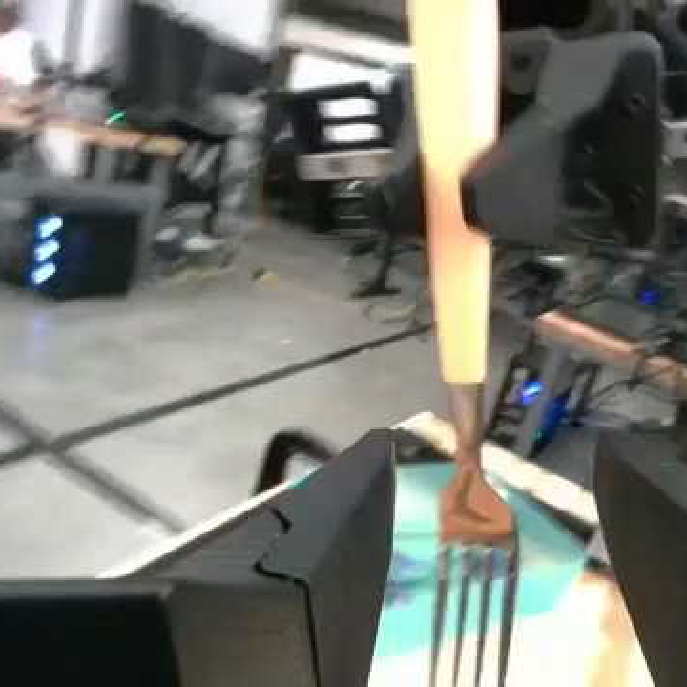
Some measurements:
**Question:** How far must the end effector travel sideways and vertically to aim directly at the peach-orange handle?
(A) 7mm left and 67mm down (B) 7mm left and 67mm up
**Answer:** B

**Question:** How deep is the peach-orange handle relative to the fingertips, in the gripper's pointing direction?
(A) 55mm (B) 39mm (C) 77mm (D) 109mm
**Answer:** A

